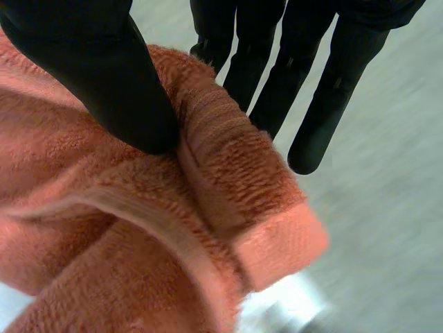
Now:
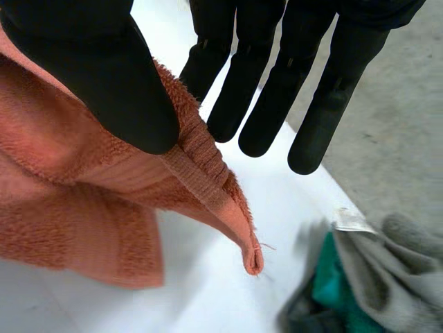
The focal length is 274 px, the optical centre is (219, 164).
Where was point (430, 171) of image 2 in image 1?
[388, 254]
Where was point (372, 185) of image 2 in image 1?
[333, 267]
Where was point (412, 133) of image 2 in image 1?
[366, 214]
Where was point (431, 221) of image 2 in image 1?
[397, 312]
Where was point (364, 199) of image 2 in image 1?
[326, 281]
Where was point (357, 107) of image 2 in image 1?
[311, 185]
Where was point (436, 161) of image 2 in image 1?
[393, 245]
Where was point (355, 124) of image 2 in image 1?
[310, 201]
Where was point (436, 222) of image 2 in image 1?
[403, 313]
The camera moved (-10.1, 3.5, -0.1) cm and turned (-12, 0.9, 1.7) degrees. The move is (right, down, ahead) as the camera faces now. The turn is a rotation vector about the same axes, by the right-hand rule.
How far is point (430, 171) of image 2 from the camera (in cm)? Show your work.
Same point in image 1: (388, 254)
Lens distortion: small
Without the rotation = (388, 254) rotated by (12, -0.9, -1.7) degrees = (377, 189)
Shift in x = 377 - 430 = -53 px
Pixels from centre = 377 - 219 = 158 px
Depth = (focal length × move right - pixels from centre × move ahead) / shift = (274 × (-10.1) - 158 × (-0.1)) / (-53) = (-2767.4 - (-15.8)) / (-53) = -2751.6 / (-53) = 51.9 cm
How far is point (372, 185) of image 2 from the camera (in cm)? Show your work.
Same point in image 1: (333, 267)
Lens distortion: small
Without the rotation = (333, 267) rotated by (12, -0.9, -1.7) degrees = (324, 202)
Shift in x = 324 - 372 = -48 px
Pixels from centre = 324 - 219 = 105 px
Depth = (focal length × move right - pixels from centre × move ahead) / shift = (274 × (-10.1) - 105 × (-0.1)) / (-48) = (-2767.4 - (-10.5)) / (-48) = -2756.9 / (-48) = 57.4 cm
